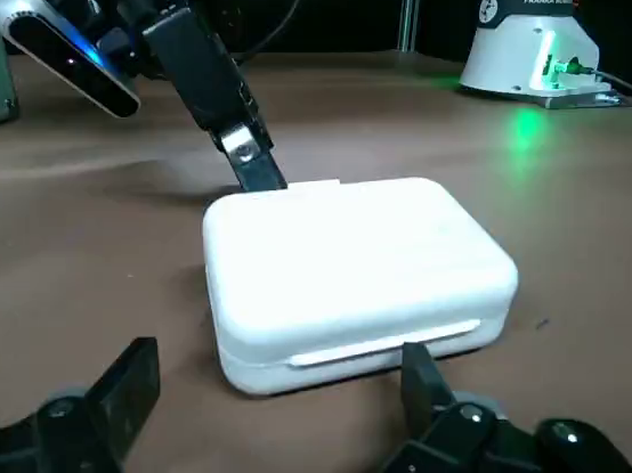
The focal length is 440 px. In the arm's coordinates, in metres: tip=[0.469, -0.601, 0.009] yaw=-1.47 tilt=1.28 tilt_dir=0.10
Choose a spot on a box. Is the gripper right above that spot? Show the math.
Box: at (330, 274)
Spot straight below the gripper: (282, 349)
Offset right in the picture ≈ 0.016 m
Offset up in the picture ≈ 0.002 m
Picture right, in the arm's axes = (cos(yaw), sin(yaw)) = (cos(-1.47), sin(-1.47)) = (0.101, -0.995)
Picture up, in the arm's axes = (-sin(yaw), cos(yaw)) = (0.995, 0.101)
Move = offset right * picture right + offset up * picture up = 0.016 * (0.101, -0.995) + 0.002 * (0.995, 0.101) = (0.004, -0.016) m
Target = tip + move = (0.469, -0.601) + (0.004, -0.016) = (0.473, -0.617) m
Distance to move = sqrt(0.004^2 + (-0.016)^2) = 0.016 m
Lined up (within 0.02 m)? 0.016 < 0.02, so yes
